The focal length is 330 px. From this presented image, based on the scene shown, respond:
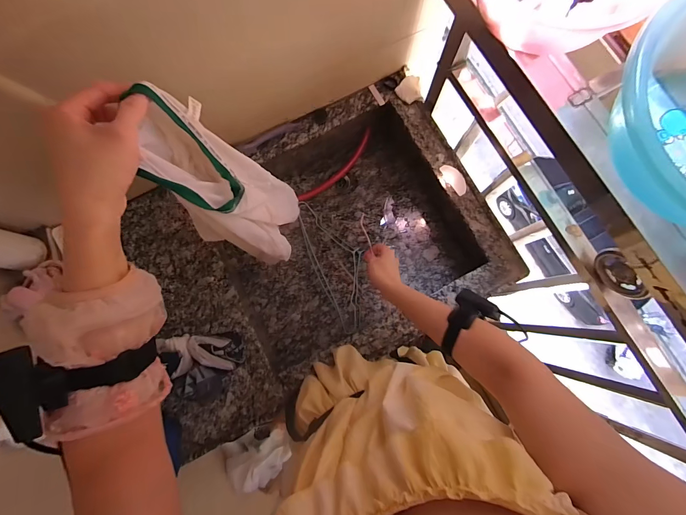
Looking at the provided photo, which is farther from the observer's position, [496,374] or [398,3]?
[398,3]

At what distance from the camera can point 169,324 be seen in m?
0.721

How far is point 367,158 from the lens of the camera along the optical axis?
96.6 centimetres

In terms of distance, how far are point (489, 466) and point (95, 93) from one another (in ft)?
1.491

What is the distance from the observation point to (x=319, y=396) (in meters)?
0.564

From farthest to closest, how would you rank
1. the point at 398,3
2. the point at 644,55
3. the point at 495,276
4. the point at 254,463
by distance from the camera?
the point at 254,463, the point at 495,276, the point at 398,3, the point at 644,55

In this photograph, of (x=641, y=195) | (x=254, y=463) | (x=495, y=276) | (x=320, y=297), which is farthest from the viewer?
(x=254, y=463)

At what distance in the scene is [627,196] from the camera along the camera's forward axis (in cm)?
46.1

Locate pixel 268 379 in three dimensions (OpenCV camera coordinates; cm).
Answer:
(-15.9, 26.1, 70.1)

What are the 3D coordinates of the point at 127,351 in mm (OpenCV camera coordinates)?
(-202, 88, 307)

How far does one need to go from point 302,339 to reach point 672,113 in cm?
82.3

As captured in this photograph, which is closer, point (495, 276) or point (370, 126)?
point (495, 276)

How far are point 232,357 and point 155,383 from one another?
35.8cm

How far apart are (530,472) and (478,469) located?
0.125 ft

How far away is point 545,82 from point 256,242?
0.542m

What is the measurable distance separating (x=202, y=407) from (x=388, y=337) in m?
0.421

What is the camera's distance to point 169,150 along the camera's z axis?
0.382 metres

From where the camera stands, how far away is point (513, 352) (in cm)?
42.1

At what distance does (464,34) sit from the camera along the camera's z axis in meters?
0.595

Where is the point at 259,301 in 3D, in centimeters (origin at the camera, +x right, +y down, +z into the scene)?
(-22.9, 12.1, 89.6)

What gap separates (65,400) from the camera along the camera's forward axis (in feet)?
0.905

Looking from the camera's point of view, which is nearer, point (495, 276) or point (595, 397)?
point (495, 276)

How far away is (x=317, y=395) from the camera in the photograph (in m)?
0.565
